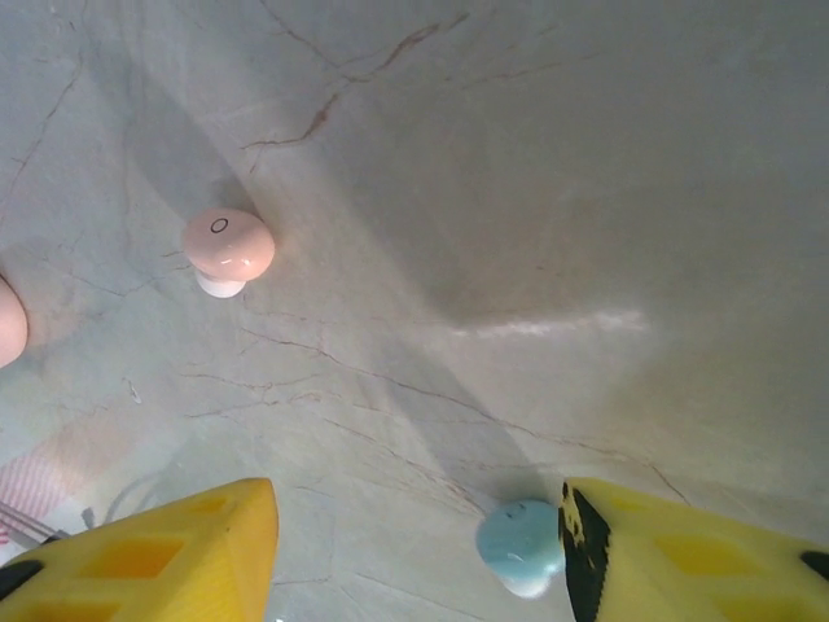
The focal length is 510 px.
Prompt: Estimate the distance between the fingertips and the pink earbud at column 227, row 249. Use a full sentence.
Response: The distance separating the pink earbud at column 227, row 249 from the fingertips is 65 mm.

